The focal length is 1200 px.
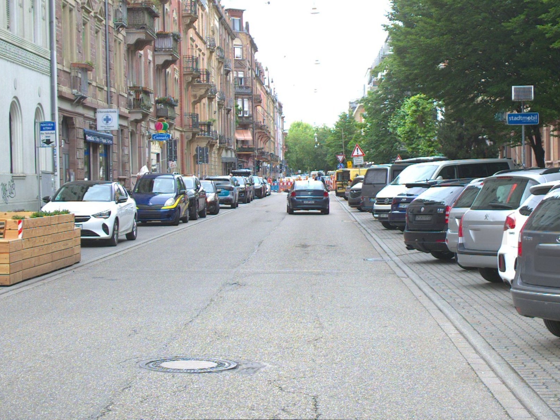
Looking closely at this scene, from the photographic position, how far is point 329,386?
353 inches

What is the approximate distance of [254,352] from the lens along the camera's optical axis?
34.8ft

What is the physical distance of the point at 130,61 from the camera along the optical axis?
5022cm

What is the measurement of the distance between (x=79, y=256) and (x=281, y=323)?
8.34m

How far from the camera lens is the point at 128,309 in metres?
13.7

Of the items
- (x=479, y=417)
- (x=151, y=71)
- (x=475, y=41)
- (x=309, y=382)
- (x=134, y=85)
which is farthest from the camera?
(x=151, y=71)

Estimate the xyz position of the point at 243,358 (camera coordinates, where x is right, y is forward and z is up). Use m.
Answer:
(-0.31, 10.04, -1.24)

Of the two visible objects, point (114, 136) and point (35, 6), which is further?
point (114, 136)

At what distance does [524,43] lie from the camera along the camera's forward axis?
3383 cm

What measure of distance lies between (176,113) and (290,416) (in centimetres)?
5509

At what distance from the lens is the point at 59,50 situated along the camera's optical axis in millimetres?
37340

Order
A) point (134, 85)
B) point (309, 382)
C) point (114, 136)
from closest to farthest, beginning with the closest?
point (309, 382)
point (114, 136)
point (134, 85)

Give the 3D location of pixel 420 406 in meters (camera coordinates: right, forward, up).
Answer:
(0.96, 8.26, -1.34)

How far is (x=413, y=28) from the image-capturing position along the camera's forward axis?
4055 centimetres

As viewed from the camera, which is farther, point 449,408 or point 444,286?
point 444,286

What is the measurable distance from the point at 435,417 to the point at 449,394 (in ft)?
2.66

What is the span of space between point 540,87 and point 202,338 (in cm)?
2648

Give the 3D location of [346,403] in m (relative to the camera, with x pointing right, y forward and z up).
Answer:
(0.46, 8.29, -1.32)

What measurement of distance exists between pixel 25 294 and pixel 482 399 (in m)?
8.51

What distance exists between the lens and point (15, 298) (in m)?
15.0

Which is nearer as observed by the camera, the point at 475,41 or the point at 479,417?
the point at 479,417

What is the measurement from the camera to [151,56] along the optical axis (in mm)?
57823

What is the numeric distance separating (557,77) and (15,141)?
14.8 metres
